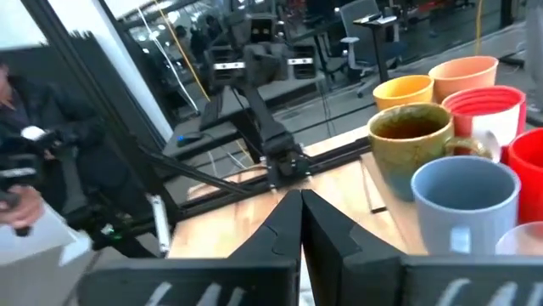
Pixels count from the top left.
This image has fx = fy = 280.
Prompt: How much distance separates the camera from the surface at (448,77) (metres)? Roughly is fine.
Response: Close to 0.43 m.

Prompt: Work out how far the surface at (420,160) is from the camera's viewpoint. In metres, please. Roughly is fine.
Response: Roughly 0.32 m from the viewpoint.

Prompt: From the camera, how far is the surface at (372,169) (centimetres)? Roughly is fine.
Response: Approximately 48 cm.

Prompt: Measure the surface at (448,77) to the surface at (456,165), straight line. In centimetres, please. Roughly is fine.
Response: About 20 cm.

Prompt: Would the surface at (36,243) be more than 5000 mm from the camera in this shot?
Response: No

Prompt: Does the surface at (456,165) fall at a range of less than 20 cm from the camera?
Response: No

